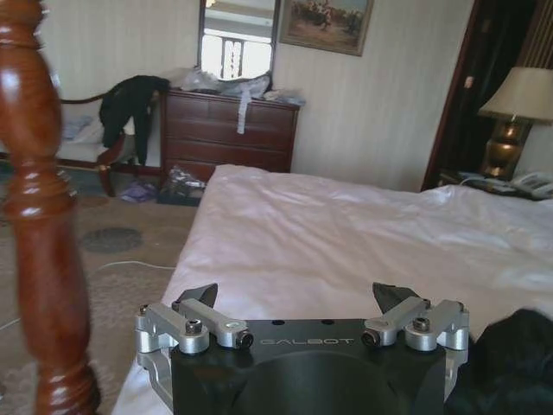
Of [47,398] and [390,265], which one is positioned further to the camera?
[390,265]

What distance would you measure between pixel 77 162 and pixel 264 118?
1.542 meters

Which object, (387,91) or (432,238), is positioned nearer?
(432,238)

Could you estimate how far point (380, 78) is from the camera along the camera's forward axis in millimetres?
3369

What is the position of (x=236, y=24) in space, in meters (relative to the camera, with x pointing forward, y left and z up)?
(3.033, 0.377, 1.677)

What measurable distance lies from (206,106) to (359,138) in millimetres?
1620

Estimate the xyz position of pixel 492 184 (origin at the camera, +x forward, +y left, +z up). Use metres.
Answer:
(2.182, -1.378, 0.176)

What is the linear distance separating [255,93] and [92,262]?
6.021ft

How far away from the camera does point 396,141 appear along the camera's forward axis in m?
3.612

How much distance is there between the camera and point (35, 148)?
1.420 ft

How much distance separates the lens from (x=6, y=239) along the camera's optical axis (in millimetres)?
1923

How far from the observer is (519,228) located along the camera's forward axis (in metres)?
1.203

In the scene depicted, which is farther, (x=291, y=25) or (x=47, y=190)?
(x=291, y=25)

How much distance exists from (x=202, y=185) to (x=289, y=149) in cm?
83.1

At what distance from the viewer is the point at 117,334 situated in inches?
54.18

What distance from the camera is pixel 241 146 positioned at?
2991 mm

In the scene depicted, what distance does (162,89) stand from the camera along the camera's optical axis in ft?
8.881
